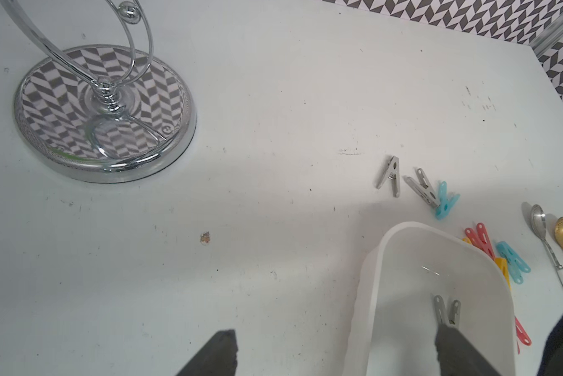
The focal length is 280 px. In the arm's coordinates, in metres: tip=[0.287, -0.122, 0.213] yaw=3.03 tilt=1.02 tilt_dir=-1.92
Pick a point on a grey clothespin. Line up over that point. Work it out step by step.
Grey clothespin: at (456, 312)
Spot straight below the gripper: (246, 339)
Error right in the image ≈ 0.246 m
Error up in the image ≈ 0.028 m
Image right, in the arm's axes = (cos(yaw), sin(yaw)) = (cos(3.03), sin(3.03)) = (-0.994, 0.111)
Image up, in the arm's axes = (-sin(yaw), cos(yaw)) = (-0.111, -0.994)
Move = error right · image right + error up · image up = 0.246 · (-0.994, 0.111) + 0.028 · (-0.111, -0.994) = (-0.248, -0.001) m
New position = tip + move = (0.287, -0.122) + (-0.248, -0.001) = (0.039, -0.123) m
Distance to move = √((-0.248)² + (-0.001)²) = 0.248 m
Lined up already (within 0.02 m)? 0.248 ≥ 0.02, so no
